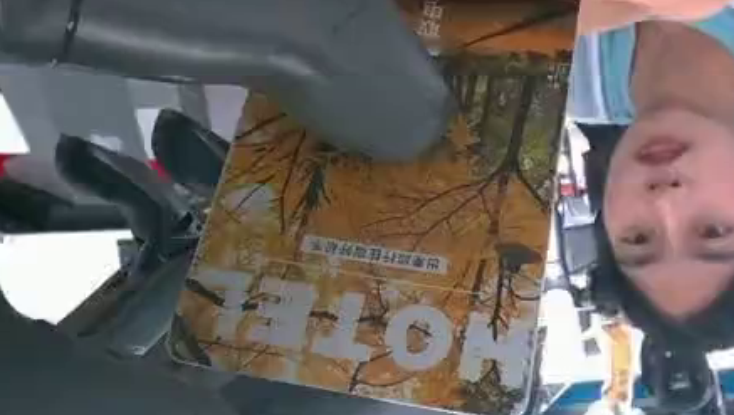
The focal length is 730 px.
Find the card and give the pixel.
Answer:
(380, 247)

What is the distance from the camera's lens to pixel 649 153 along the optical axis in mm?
638

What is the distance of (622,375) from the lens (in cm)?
183.9

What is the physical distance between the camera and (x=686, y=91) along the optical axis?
2.149 ft

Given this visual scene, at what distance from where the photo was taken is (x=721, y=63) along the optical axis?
0.654m
